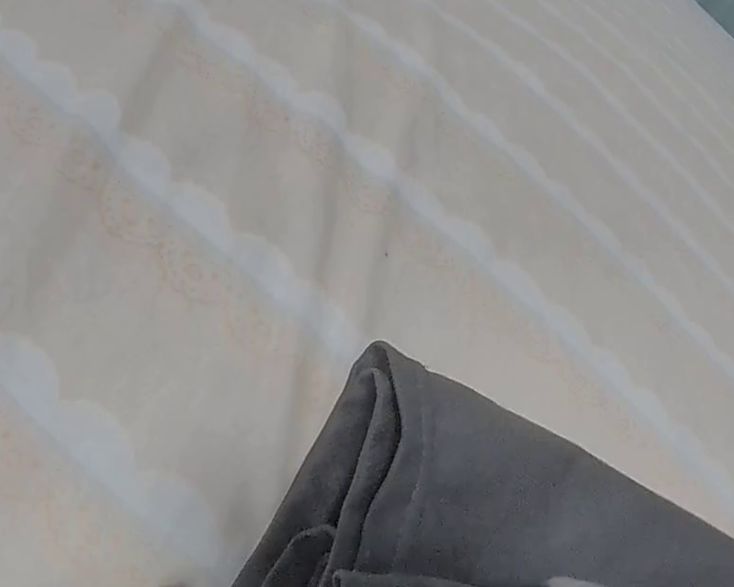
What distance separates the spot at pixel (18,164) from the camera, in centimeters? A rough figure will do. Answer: 15 cm
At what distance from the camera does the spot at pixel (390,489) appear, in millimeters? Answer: 136 mm
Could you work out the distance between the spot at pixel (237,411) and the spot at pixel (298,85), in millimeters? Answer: 148 mm
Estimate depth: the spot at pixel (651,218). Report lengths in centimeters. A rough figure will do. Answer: 28 cm
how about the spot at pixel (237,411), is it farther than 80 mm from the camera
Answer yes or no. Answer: yes
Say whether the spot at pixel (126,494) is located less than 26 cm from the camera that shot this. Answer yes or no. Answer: yes
